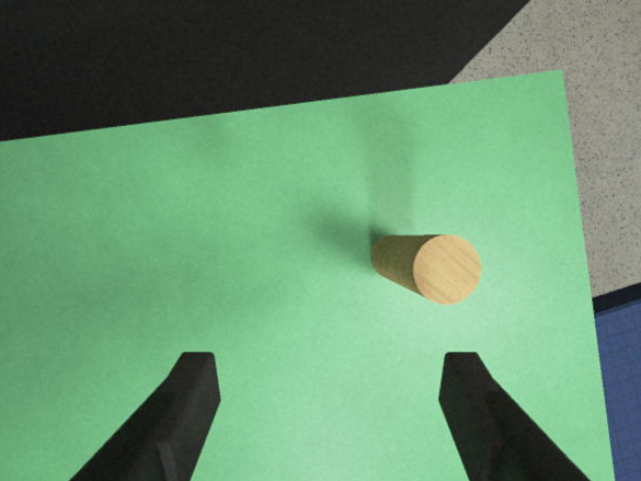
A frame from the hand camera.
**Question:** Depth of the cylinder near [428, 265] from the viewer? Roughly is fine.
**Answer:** 136 millimetres

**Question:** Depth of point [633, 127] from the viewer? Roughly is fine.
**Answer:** 1213 millimetres

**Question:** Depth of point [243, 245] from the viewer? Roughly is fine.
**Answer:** 212 millimetres

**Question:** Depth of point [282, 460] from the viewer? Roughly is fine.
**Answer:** 216 millimetres

